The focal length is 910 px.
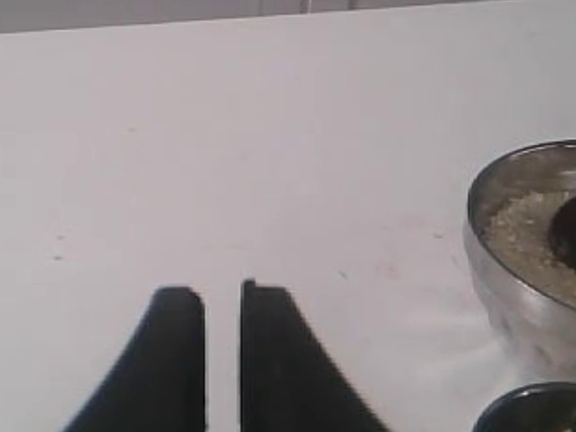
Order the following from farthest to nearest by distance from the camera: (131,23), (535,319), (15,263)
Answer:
(131,23)
(15,263)
(535,319)

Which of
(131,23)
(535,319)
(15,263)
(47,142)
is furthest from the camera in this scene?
(131,23)

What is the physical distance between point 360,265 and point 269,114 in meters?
0.167

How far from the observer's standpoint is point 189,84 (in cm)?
64.3

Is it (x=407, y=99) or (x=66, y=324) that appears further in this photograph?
(x=407, y=99)

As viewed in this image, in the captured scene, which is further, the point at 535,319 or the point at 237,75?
the point at 237,75

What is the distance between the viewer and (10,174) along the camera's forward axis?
0.541 meters

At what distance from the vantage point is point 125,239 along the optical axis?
1.611 feet

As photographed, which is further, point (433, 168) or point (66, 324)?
point (433, 168)

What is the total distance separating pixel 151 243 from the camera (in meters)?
0.488

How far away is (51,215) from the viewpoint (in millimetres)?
508

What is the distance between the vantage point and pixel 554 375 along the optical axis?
40.7cm

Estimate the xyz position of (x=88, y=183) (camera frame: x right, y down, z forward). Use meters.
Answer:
(-0.118, -0.019, 0.536)

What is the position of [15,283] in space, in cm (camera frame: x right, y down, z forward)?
(-13.6, 3.4, 45.8)

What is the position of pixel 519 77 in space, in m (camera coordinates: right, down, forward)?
(0.165, -0.100, 0.669)

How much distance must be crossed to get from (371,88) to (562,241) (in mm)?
220

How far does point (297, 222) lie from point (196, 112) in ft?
0.462

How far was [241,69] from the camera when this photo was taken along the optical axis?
66.5 centimetres

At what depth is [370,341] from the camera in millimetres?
428

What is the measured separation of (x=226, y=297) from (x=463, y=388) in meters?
0.117

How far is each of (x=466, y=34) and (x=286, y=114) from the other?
201 millimetres

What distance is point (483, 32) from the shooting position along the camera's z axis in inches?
28.91

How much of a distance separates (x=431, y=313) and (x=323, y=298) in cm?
5.1
